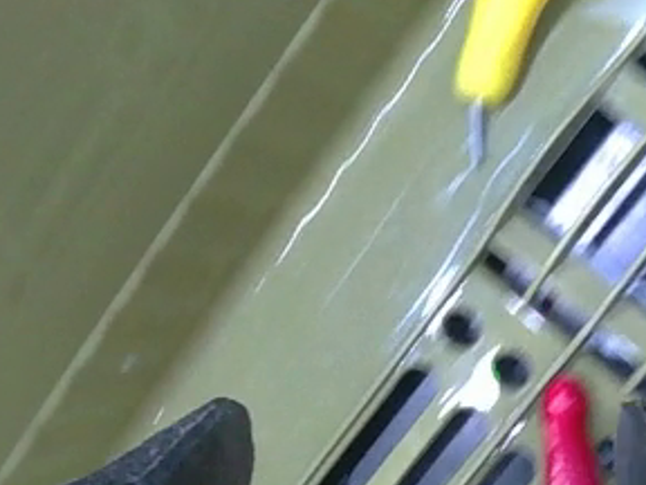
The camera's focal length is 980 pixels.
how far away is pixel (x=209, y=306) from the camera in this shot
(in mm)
252 mm, roughly.
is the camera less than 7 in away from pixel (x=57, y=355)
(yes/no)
no
